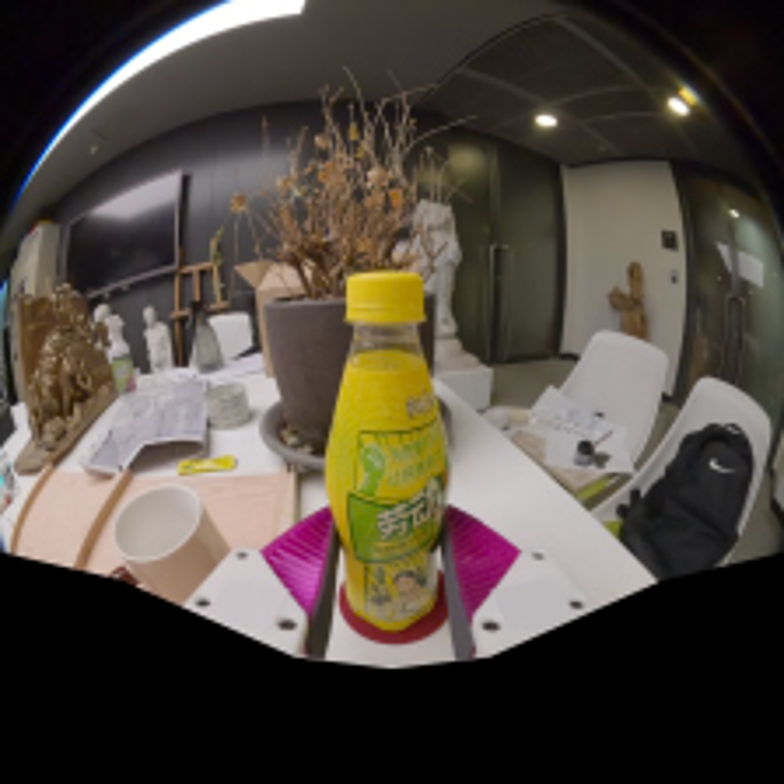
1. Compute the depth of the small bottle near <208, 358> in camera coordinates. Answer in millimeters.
759mm
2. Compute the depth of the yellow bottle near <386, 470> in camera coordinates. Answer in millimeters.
118mm
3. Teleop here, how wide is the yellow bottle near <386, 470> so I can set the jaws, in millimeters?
50mm
